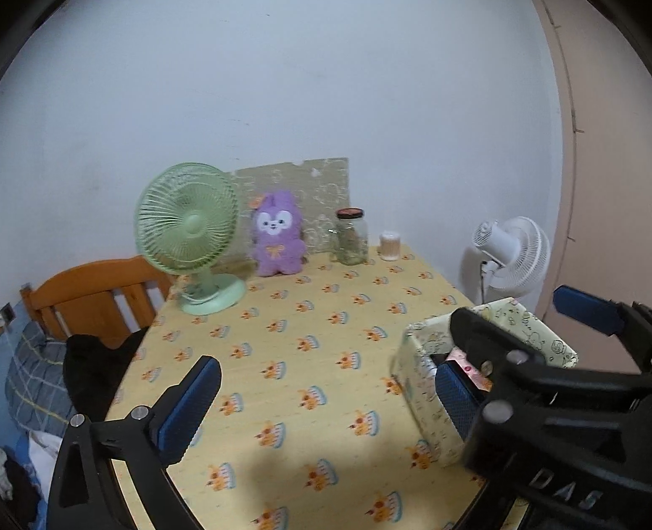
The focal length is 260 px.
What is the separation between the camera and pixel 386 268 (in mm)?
652

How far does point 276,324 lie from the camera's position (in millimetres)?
477

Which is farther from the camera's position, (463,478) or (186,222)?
(186,222)

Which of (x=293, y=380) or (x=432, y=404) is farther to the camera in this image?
(x=293, y=380)

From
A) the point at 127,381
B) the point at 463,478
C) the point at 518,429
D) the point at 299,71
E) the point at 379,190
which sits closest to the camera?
the point at 518,429

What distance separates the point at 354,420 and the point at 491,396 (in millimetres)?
275

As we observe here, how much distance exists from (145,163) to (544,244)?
121.3cm

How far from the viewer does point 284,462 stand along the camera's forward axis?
22.8 centimetres

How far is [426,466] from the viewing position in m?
0.203

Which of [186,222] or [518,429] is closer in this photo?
[518,429]

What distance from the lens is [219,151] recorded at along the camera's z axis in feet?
2.014

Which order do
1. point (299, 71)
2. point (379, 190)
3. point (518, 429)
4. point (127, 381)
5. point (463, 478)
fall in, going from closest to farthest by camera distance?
1. point (518, 429)
2. point (463, 478)
3. point (127, 381)
4. point (299, 71)
5. point (379, 190)

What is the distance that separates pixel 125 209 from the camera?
0.602 meters

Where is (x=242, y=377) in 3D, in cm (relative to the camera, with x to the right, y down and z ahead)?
(-12.8, 17.0, 35.6)

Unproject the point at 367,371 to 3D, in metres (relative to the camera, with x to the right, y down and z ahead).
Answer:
(0.061, 0.154, 0.352)

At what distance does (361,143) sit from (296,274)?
41.2 cm

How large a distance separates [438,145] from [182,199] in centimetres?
73.1

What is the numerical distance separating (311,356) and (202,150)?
1.954 ft

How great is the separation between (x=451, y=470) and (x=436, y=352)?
15.9 centimetres

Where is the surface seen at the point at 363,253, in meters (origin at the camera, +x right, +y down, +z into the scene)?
(0.099, -0.031, 0.686)

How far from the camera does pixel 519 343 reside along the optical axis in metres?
0.067

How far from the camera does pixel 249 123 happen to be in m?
0.600

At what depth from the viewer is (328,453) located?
0.238 metres
